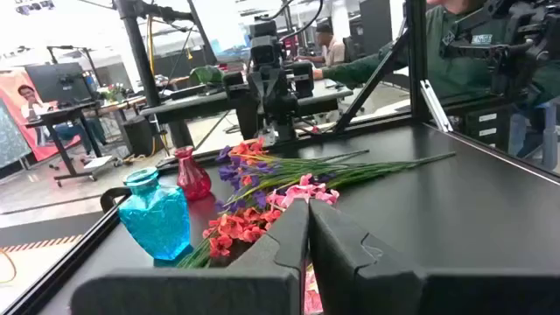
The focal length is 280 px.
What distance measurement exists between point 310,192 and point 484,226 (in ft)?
0.716

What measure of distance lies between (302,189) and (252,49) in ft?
1.046

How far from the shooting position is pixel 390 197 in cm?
42.7

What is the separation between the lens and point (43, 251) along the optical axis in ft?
6.992

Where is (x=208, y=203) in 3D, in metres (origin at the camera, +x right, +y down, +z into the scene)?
(-0.144, 0.084, 0.552)

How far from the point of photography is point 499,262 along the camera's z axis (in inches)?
11.08

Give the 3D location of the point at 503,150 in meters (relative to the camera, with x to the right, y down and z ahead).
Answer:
(0.610, -0.028, 0.774)

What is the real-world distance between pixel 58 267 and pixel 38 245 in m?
2.493

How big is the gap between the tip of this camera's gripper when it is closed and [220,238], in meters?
0.303

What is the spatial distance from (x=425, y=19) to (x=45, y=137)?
4.798 m

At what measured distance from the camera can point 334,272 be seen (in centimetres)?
6.9

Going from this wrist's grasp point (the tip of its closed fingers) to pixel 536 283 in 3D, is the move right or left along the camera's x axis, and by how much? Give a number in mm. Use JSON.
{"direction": "right", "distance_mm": 21}

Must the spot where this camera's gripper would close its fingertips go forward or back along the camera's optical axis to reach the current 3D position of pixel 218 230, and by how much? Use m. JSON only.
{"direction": "forward", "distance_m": 0.288}

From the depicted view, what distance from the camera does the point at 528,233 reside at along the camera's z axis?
0.309 metres

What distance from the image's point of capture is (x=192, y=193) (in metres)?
0.577

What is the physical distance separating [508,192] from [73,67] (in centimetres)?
441.6

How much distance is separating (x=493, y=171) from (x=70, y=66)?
172.68 inches

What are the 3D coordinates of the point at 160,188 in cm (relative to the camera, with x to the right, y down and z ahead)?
(-17.0, 4.0, 39.4)

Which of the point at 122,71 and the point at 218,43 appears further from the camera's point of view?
the point at 122,71

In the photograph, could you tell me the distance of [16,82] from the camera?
355.6cm

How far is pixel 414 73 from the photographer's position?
70.1 centimetres

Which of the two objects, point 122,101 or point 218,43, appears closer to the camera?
point 218,43

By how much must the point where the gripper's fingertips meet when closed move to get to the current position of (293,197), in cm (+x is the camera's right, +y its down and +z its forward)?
(0.6, 3.4, 29.6)

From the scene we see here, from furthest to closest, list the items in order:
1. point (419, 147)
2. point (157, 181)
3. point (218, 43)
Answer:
point (218, 43)
point (419, 147)
point (157, 181)

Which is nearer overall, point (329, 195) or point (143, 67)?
point (329, 195)

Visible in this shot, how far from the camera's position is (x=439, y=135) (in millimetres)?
608

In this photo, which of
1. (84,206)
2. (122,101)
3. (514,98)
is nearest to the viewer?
(514,98)
